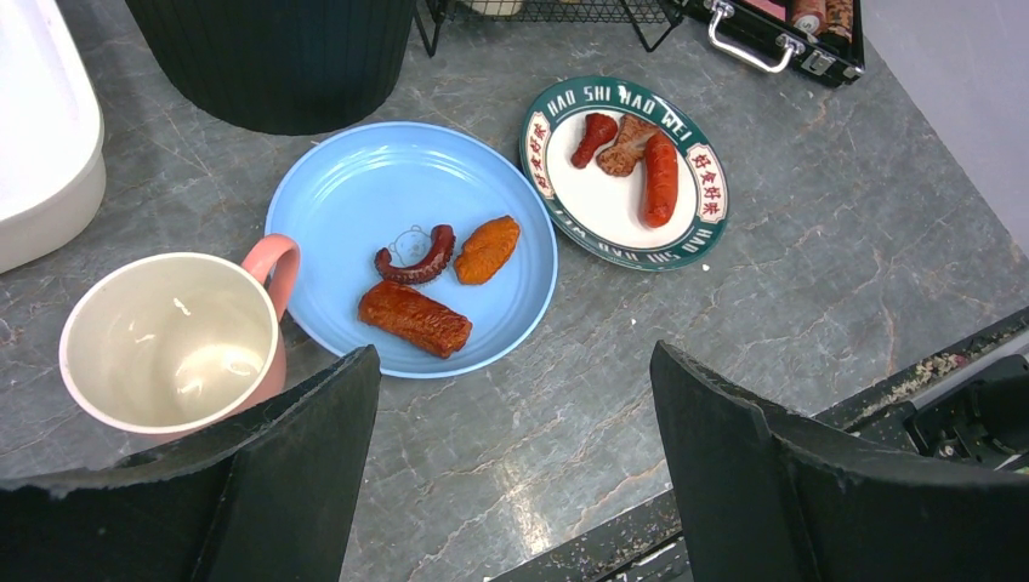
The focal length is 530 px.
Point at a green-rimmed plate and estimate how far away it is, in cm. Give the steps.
Location: (591, 200)
Edges: (530, 107), (718, 238)
Size in pixels = sqrt((718 - 530)^2 + (238 - 107)^2) = 229 px
Real size ≈ 19.8 cm
Distance = focal length * real size / size in pixels = 530 * 19.8 / 229 = 45.8 cm
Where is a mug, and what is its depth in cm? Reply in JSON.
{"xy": [172, 346], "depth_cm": 28.0}
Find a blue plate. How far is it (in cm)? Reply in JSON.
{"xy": [394, 178], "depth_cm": 39.8}
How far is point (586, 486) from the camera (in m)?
0.358
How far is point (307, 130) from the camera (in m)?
0.395
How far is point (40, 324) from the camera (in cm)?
30.0
